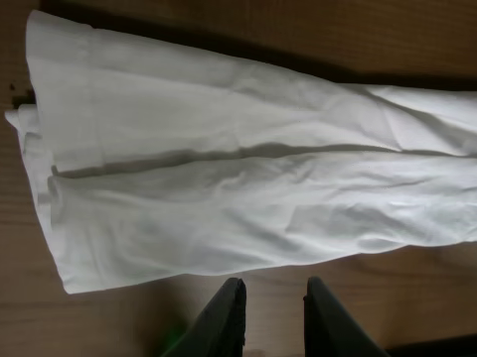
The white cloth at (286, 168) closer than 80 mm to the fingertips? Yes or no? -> No.
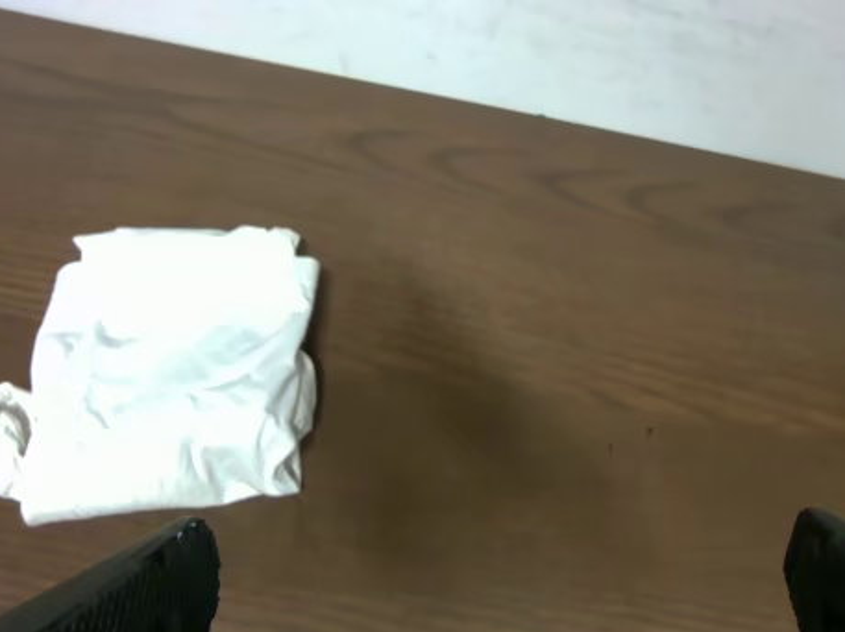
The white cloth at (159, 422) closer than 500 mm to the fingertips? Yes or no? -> Yes.
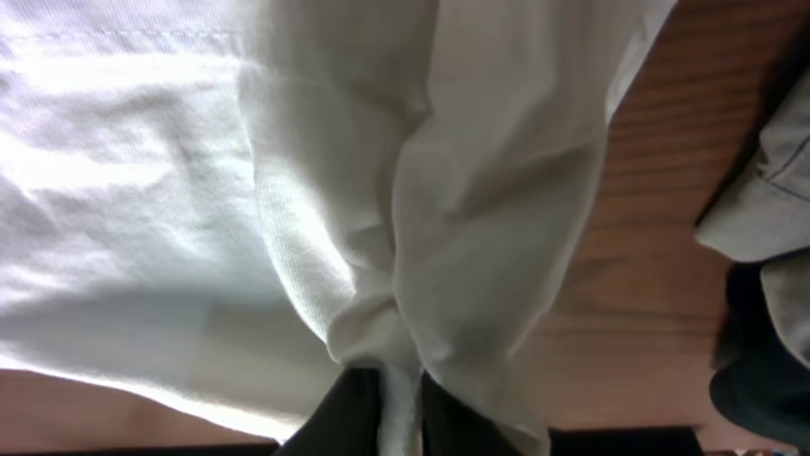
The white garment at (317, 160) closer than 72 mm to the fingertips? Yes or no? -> Yes.
